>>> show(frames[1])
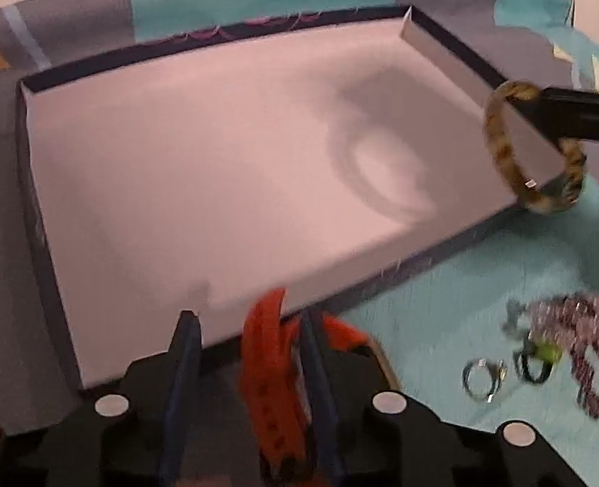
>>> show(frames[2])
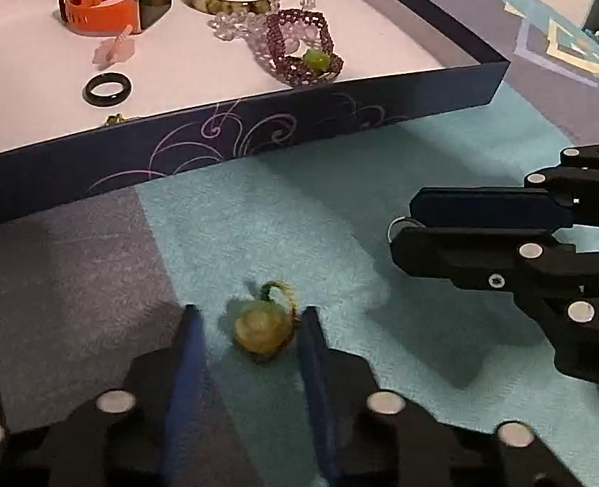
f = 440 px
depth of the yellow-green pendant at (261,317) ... 0.12 m
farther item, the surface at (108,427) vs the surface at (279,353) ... the surface at (279,353)
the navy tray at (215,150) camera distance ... 0.16 m
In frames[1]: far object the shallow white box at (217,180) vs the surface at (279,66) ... the surface at (279,66)
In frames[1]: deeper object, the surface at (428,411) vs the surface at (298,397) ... the surface at (298,397)
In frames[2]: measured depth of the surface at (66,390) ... 0.11 m
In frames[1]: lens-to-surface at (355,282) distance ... 0.16 m
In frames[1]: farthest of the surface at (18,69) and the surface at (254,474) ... the surface at (18,69)
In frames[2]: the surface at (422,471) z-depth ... 0.06 m
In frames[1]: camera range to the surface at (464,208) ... 0.23 m
